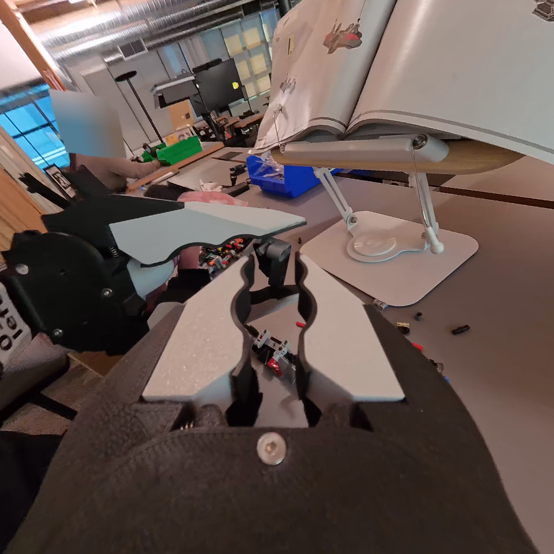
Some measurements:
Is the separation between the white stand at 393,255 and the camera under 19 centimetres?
no
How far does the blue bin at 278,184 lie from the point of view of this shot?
63.1 centimetres
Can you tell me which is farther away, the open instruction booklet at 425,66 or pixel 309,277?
the open instruction booklet at 425,66
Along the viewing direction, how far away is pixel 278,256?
12.9 centimetres
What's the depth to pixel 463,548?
3.8 centimetres
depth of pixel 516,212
35.8 centimetres
